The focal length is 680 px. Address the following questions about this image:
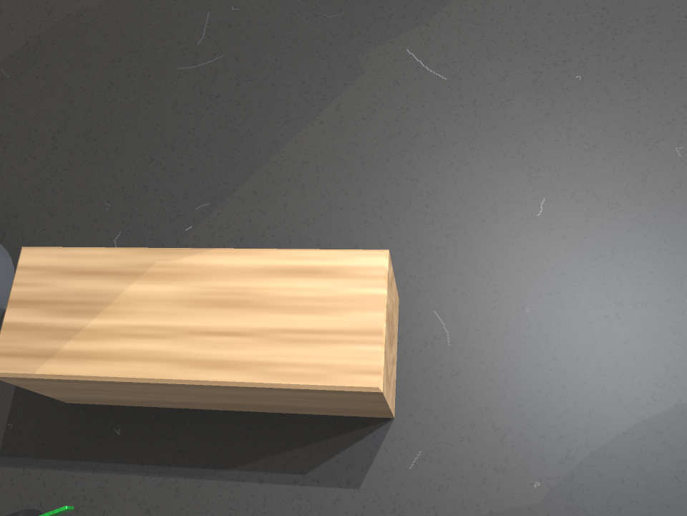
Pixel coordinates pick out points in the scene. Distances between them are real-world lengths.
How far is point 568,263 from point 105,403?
22.5cm

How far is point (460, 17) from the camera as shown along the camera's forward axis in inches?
14.79

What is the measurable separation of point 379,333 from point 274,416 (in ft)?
0.28

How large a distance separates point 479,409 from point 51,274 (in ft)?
0.62

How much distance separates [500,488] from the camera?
0.28m

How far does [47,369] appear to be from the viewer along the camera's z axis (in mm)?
263

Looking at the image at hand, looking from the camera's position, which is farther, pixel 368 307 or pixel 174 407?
pixel 174 407

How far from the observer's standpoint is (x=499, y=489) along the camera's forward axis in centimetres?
28.4

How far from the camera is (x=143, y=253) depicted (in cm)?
27.6

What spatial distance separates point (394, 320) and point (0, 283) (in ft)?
0.66

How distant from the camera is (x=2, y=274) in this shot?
344 mm

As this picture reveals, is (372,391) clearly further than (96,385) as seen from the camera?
No

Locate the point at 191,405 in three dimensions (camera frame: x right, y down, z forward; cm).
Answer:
(-6.8, 6.5, 30.3)

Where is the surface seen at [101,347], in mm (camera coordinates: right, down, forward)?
(-94, 35, 264)

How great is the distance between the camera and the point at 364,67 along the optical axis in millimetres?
372

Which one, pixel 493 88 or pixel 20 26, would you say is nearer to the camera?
pixel 493 88

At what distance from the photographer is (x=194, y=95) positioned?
0.38 m
